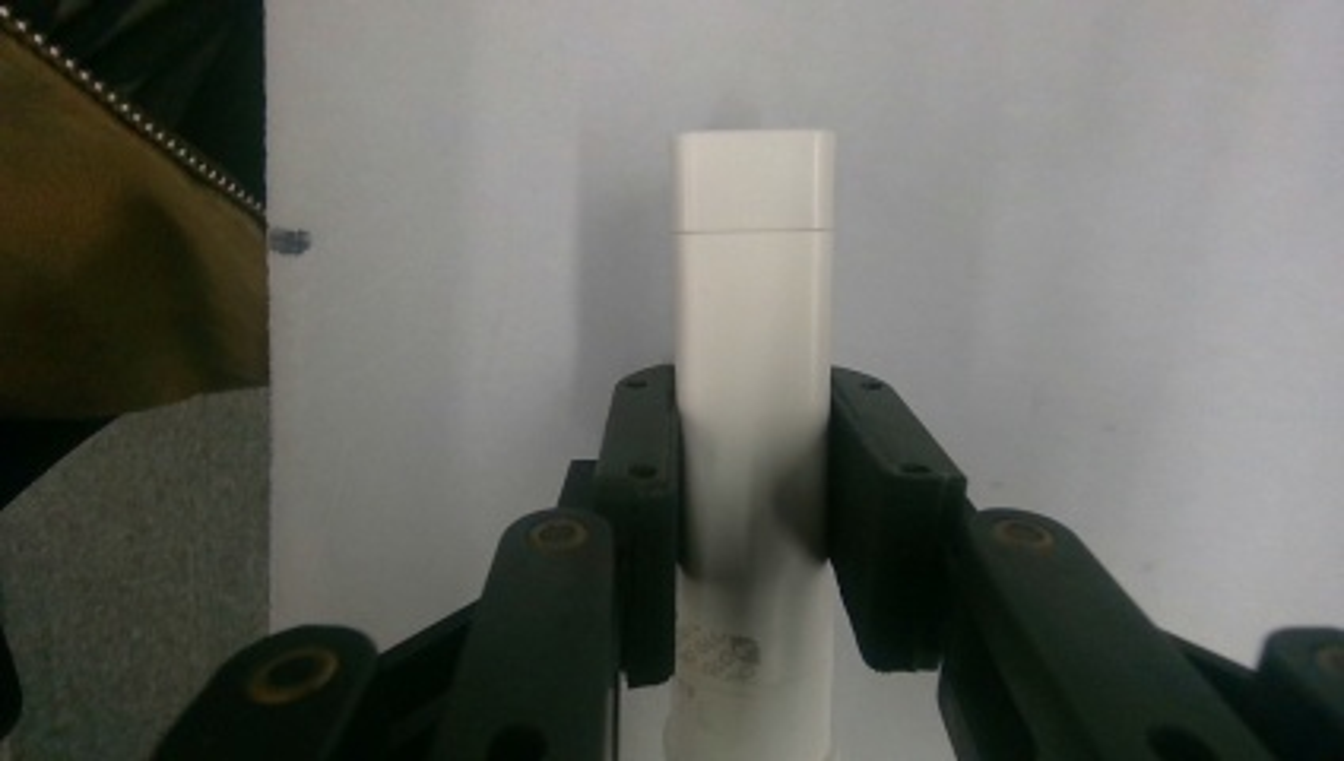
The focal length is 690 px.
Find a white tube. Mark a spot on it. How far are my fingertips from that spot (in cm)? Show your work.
Where the fingertips would meet: pixel (726, 433), depth: about 11.2 cm
White tube: pixel (752, 175), depth: about 7.1 cm
Ahead = object depth - fingertip depth = 7.1 - 11.2 = -4.1 cm
Right of the fingertips: about -0.1 cm
Down from the fingertips: about -2.9 cm
Distance = sqrt(ahead^2 + right^2 + down^2) = sqrt((-4.1)^2 + (-0.1)^2 + (-2.9)^2) = 5.0 cm
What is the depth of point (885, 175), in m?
0.108
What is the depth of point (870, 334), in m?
0.114
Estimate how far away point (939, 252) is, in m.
0.111
